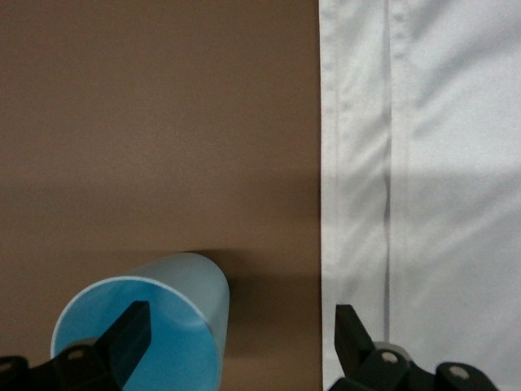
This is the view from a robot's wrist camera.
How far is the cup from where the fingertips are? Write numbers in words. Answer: forty-one millimetres
